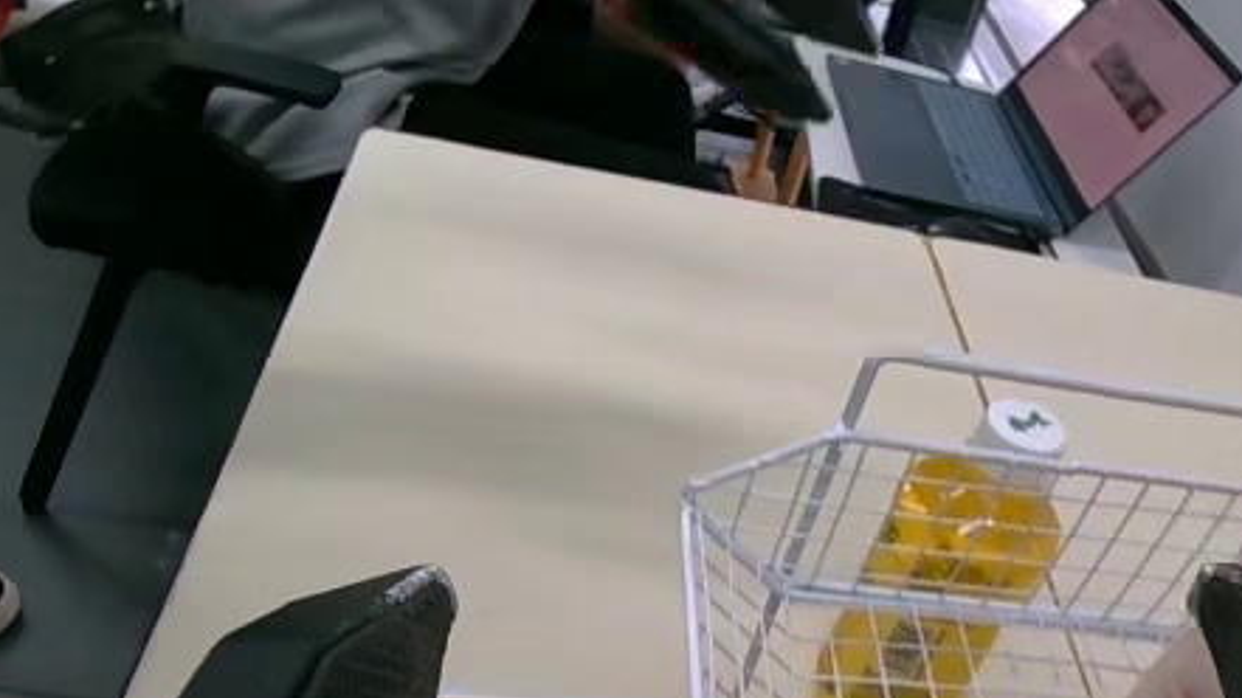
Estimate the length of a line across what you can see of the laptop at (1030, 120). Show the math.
Actual size ≈ 36.1 cm
Endpoints: (860, 173), (1226, 59)
Size in pixels = √((1226 - 860)² + (173 - 59)²) = 383 px
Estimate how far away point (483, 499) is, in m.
0.484
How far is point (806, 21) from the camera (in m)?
0.441
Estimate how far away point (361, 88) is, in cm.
102.6
